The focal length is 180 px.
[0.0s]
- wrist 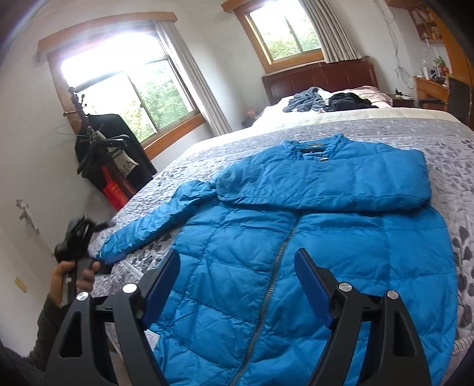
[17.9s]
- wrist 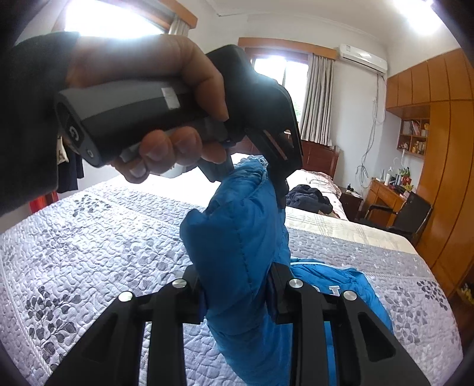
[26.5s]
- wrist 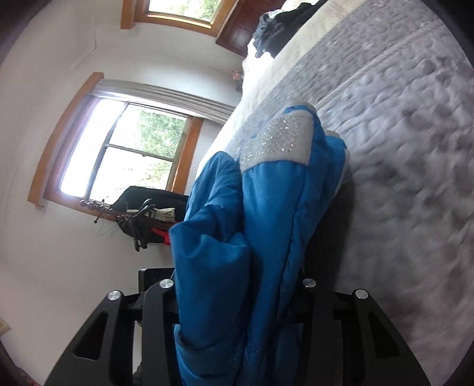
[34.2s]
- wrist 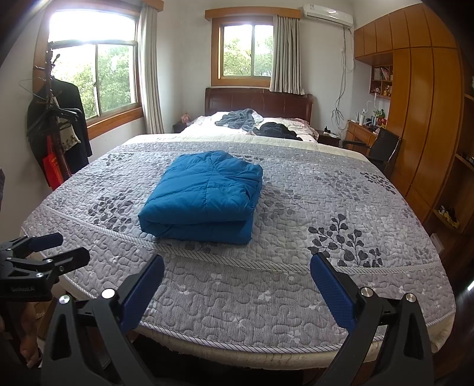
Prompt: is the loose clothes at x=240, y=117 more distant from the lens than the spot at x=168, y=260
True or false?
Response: true

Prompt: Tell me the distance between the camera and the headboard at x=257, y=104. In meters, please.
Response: about 2.807 m

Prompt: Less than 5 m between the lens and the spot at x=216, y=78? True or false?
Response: true

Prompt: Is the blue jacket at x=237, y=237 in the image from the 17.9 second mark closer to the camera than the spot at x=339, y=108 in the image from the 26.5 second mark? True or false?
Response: true

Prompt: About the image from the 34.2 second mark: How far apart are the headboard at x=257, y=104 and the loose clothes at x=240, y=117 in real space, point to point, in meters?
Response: about 0.588 m

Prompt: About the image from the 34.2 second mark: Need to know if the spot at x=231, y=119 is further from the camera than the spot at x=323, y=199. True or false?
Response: true

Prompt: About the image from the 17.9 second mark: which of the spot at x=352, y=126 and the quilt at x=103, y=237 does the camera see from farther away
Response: the spot at x=352, y=126

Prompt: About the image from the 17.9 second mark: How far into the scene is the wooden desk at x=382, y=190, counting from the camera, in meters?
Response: about 2.085 m

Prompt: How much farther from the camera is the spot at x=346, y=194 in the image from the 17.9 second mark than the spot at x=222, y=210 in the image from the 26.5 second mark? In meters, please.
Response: 2.254 m

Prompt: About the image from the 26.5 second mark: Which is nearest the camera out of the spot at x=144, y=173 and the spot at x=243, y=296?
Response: the spot at x=243, y=296

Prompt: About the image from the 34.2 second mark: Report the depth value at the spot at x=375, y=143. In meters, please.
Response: about 1.694 m

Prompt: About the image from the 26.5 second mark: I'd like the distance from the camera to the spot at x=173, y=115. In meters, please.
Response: about 2.199 m

